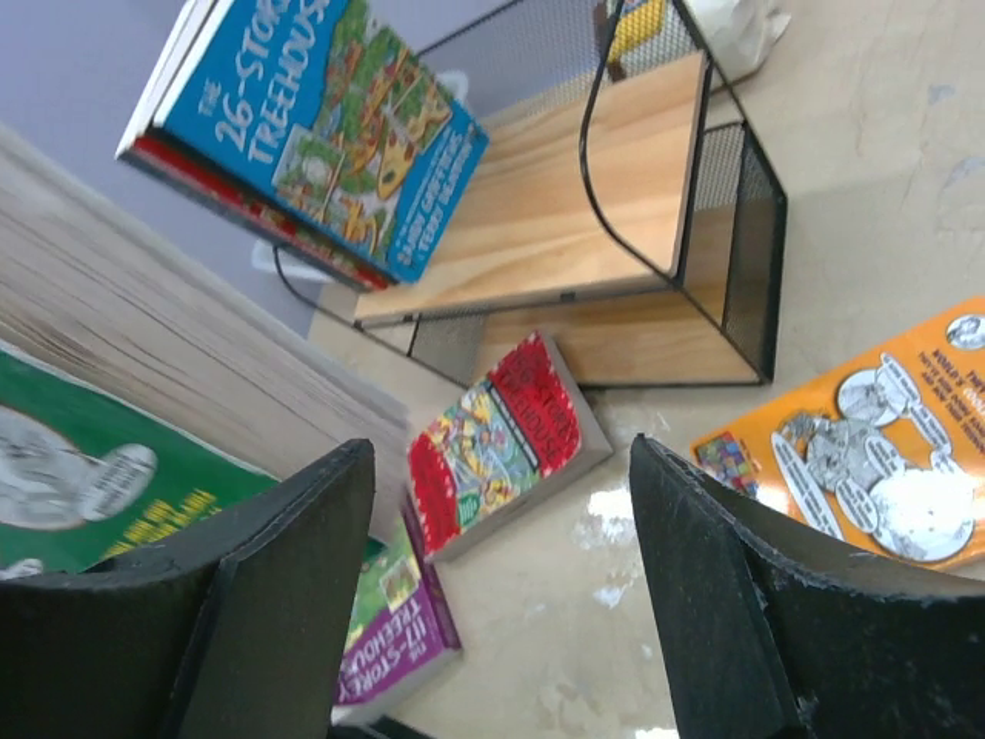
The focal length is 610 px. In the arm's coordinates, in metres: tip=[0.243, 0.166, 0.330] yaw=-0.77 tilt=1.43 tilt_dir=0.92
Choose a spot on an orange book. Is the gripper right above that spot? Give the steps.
Orange book: at (870, 453)
Spot straight below the gripper: (835, 608)
Gap right in the picture ≈ 0.046 m
Gap up in the picture ≈ 0.079 m
Picture right, in the arm's axes = (cos(yaw), sin(yaw)) = (cos(-0.77), sin(-0.77)) = (0.718, -0.696)
Picture up, in the arm's axes = (-sin(yaw), cos(yaw)) = (0.696, 0.718)
Move = gap right × picture right + gap up × picture up = 0.046 × (0.718, -0.696) + 0.079 × (0.696, 0.718) = (0.088, 0.025) m
Target = tip + move = (0.243, 0.166) + (0.088, 0.025) = (0.331, 0.191) m
Length of the move = √(0.088² + 0.025²) = 0.091 m
Lined up (within 0.02 m)? 0.091 ≥ 0.02, so no
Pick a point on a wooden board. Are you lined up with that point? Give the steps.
Wooden board: at (525, 239)
Spot straight below the gripper: (835, 608)
Gap right in the picture ≈ -0.094 m
Gap up in the picture ≈ 0.219 m
Picture right, in the arm's axes = (cos(yaw), sin(yaw)) = (cos(-0.77), sin(-0.77)) = (0.718, -0.696)
Picture up, in the arm's axes = (-sin(yaw), cos(yaw)) = (0.696, 0.718)
Move = gap right × picture right + gap up × picture up = -0.094 × (0.718, -0.696) + 0.219 × (0.696, 0.718) = (0.085, 0.223) m
Target = tip + move = (0.243, 0.166) + (0.085, 0.223) = (0.328, 0.389) m
Length of the move = √(0.085² + 0.223²) = 0.239 m
Lined up (within 0.02 m)? 0.239 ≥ 0.02, so no
